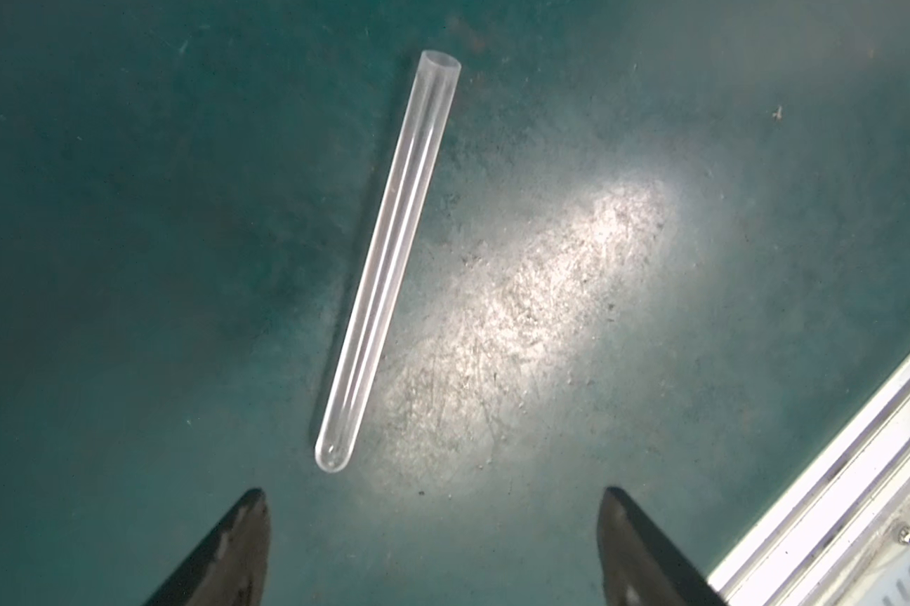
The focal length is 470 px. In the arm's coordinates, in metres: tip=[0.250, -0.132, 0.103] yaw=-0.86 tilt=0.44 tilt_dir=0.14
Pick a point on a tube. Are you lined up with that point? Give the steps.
Tube: pixel (437, 69)
Spot straight below the gripper: (373, 363)
Offset right in the picture ≈ 0.026 m
Offset up in the picture ≈ 0.107 m
Picture right, in the arm's axes = (cos(yaw), sin(yaw)) = (cos(-0.86), sin(-0.86)) = (0.652, -0.758)
Picture up, in the arm's axes = (-sin(yaw), cos(yaw)) = (0.758, 0.652)
Move = offset right × picture right + offset up × picture up = 0.026 × (0.652, -0.758) + 0.107 × (0.758, 0.652) = (0.098, 0.050) m
New position = tip + move = (0.250, -0.132) + (0.098, 0.050) = (0.348, -0.082) m
Distance to move = √(0.098² + 0.050²) = 0.110 m
Lined up (within 0.02 m)? 0.110 ≥ 0.02, so no
